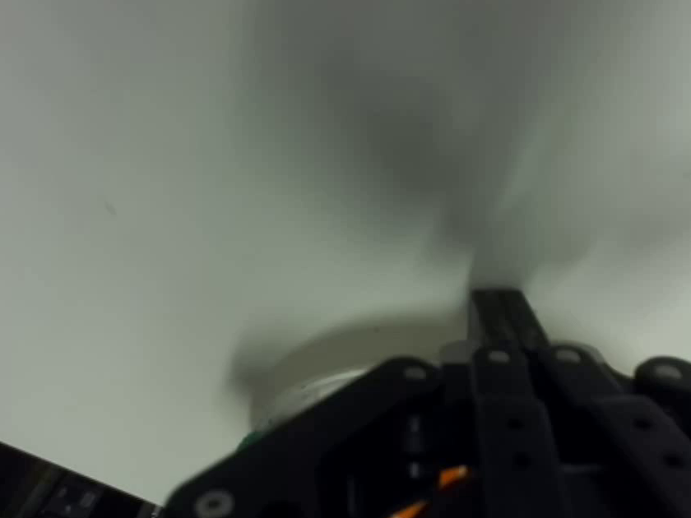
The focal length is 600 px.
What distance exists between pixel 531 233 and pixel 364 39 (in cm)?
6.6

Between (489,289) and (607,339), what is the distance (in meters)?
0.04

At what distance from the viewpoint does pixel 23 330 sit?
24.4cm

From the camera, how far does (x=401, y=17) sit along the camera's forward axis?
0.421 ft

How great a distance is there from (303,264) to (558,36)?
96 millimetres

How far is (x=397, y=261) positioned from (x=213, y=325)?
0.08 meters

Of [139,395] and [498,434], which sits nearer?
[498,434]

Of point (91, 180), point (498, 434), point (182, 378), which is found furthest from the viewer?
point (182, 378)

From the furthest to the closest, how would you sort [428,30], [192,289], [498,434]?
[192,289] → [428,30] → [498,434]

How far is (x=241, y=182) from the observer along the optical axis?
16.8cm

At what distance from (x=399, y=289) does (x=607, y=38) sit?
9.0 centimetres

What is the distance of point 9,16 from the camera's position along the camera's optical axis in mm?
151

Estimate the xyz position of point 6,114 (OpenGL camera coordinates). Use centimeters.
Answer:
(-9.3, 4.0, -17.2)

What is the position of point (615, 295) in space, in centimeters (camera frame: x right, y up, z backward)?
(7.6, -1.0, -16.5)

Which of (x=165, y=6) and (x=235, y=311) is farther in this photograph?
(x=235, y=311)

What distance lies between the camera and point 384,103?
142 millimetres

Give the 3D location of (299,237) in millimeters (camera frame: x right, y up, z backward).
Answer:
(-13, 6, -177)

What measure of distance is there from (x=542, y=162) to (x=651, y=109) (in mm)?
26

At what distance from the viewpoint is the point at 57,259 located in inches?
8.24

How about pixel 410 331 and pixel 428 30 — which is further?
pixel 410 331

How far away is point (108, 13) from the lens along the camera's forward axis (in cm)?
14.4

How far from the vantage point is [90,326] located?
0.761 feet

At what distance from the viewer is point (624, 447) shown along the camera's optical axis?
0.09 meters
